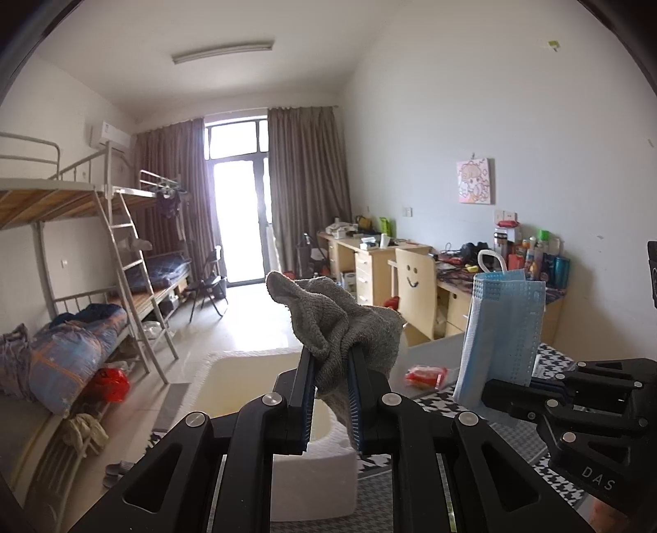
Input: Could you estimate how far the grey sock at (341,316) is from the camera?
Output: About 0.12 m.
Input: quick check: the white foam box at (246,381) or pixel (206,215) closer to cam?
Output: The white foam box at (246,381).
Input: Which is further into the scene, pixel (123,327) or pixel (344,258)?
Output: Pixel (344,258).
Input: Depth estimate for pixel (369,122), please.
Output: About 2.60 m.
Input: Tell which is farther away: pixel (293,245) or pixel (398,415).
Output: Pixel (293,245).
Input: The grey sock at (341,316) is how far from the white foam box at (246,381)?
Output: About 0.25 m.
